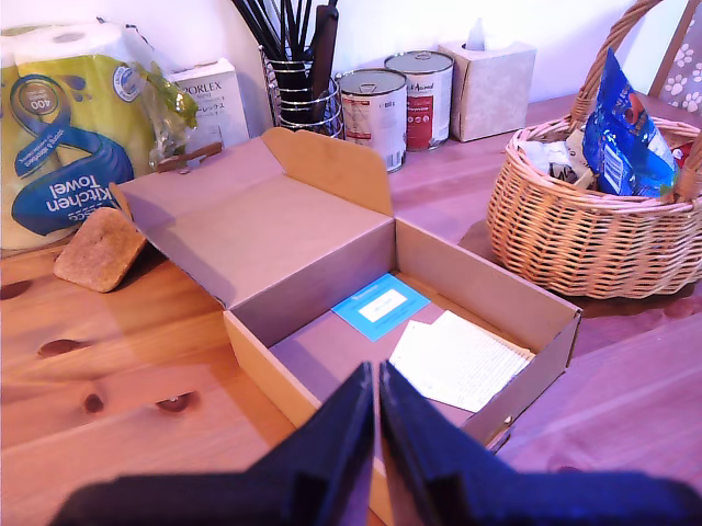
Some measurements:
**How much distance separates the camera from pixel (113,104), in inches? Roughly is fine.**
It's 21 inches away.

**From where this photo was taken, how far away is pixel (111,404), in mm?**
413 millimeters from the camera.

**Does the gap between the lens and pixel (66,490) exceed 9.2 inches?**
yes

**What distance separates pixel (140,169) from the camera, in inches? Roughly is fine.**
Maybe 23 inches.

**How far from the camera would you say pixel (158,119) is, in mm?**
Roughly 573 millimeters.

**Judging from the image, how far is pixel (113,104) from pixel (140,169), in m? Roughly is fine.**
About 0.08 meters apart.

